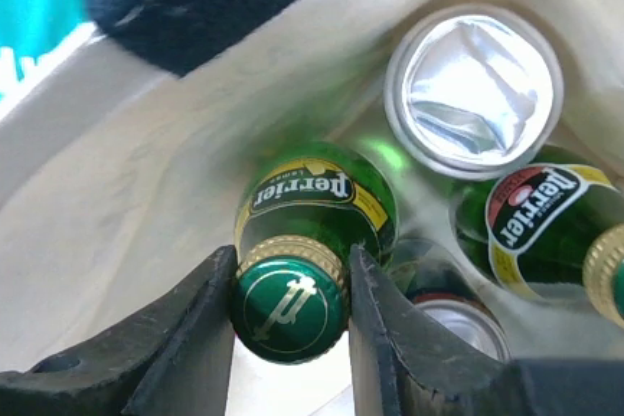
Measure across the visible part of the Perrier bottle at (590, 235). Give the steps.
True span ~ 4.5 cm
Edges: (548, 299), (620, 192)
Span in pixels = sqrt((620 - 548)**2 + (299 - 192)**2) = 129 px
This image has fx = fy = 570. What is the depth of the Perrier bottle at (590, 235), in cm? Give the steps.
Depth = focal length * true span / span in pixels = 570 * 4.5 / 129 = 19.9 cm
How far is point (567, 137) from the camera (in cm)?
25.7
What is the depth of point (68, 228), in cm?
13.8
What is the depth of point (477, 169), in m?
0.180
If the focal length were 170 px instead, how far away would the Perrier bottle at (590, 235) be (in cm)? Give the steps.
Depth = focal length * true span / span in pixels = 170 * 4.5 / 129 = 5.9 cm
